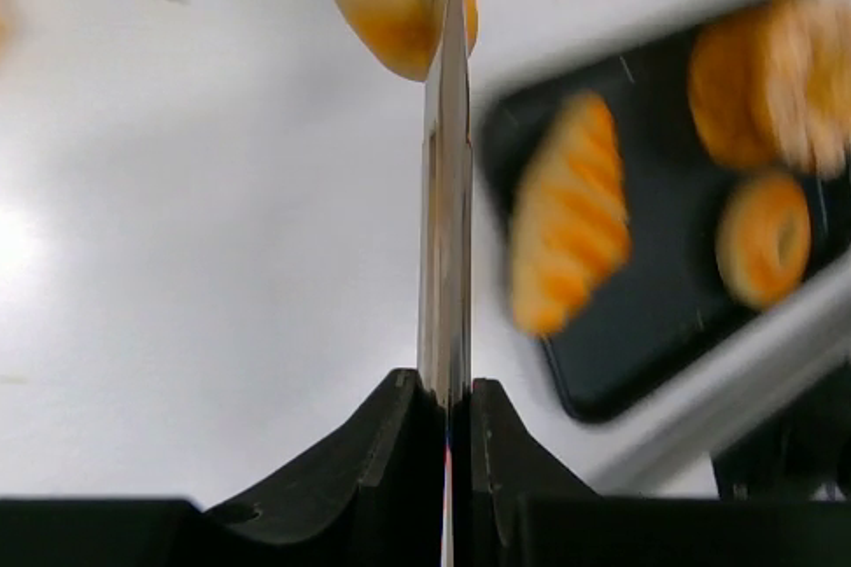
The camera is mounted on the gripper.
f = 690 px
The estimated width of the bread near (569,238) is 68 mm.
